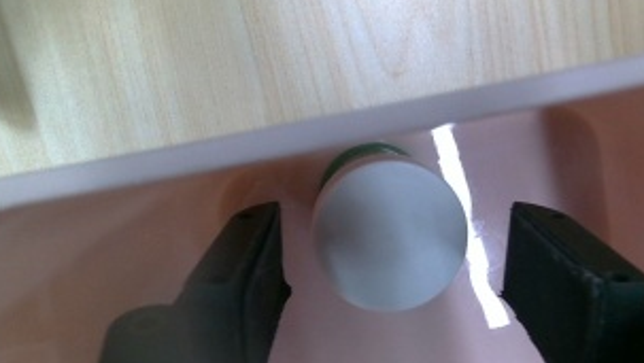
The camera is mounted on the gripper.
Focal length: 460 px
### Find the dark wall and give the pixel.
I can't see the dark wall here.

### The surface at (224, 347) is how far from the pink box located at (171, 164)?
Straight-line distance, the pink box located at (171, 164) to the surface at (224, 347): 38 millimetres.

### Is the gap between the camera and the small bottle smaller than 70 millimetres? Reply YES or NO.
NO.

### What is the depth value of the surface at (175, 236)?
The depth at the surface at (175, 236) is 170 millimetres.

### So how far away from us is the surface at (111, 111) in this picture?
The image puts the surface at (111, 111) at a depth of 174 millimetres.

